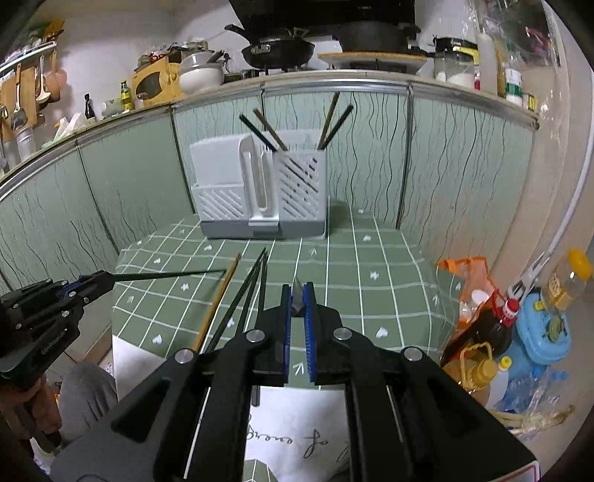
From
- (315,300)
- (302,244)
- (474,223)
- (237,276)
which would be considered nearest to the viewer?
(315,300)

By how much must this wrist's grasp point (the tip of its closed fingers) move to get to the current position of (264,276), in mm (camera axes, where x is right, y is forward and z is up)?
(-46, 209, -22)

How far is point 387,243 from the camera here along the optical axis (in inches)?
15.40

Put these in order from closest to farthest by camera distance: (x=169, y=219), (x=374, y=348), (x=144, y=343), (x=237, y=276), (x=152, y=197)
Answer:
(x=374, y=348), (x=144, y=343), (x=237, y=276), (x=152, y=197), (x=169, y=219)

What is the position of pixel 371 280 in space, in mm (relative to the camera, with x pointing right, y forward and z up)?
(114, 322, -64)

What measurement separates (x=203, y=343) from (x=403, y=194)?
2.105 feet

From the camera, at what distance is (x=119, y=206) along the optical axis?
0.653 metres

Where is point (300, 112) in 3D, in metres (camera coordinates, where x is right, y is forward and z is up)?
(0.019, 0.619, 0.377)

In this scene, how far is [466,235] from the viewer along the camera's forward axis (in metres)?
0.602

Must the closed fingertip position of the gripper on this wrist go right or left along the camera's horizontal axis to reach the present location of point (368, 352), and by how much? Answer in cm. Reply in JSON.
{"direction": "right", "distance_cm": 2.4}

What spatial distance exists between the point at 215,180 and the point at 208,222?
8.0 cm

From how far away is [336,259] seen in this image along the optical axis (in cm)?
36.5

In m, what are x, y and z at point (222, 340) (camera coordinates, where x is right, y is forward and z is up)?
(-0.090, 0.253, -0.128)

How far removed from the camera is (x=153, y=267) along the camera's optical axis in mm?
368

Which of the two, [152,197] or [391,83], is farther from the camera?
[152,197]

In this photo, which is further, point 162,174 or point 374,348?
point 162,174

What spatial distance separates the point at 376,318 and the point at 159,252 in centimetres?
40.8

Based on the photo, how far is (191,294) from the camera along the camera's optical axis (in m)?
0.316

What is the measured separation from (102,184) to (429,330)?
95.1cm

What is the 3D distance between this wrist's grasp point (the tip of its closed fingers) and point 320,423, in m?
0.151

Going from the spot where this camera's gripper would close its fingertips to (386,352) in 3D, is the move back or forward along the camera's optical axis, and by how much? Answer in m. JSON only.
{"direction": "back", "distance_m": 0.056}

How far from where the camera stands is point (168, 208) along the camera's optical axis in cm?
89.6

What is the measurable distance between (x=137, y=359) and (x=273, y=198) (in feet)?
1.088

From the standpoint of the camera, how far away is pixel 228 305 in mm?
298

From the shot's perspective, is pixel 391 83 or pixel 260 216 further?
pixel 391 83

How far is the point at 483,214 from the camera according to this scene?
539 millimetres

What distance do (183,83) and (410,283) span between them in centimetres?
97.1
